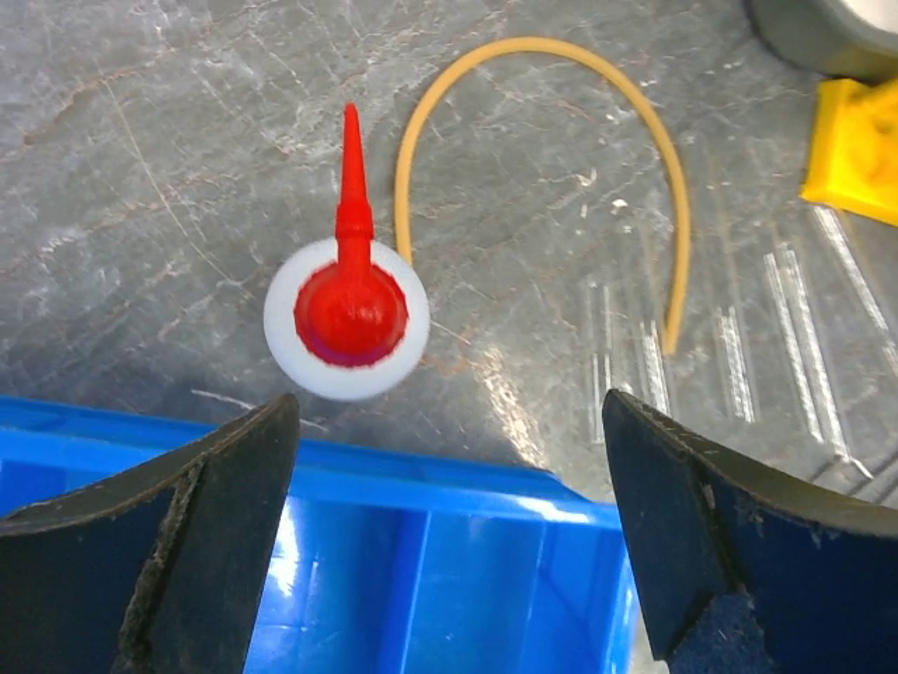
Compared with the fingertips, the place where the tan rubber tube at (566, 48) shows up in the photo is higher.
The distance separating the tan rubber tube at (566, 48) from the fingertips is 10.0in.
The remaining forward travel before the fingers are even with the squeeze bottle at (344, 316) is 0.7in.
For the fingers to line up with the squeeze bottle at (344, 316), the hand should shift 1.1in to the left.
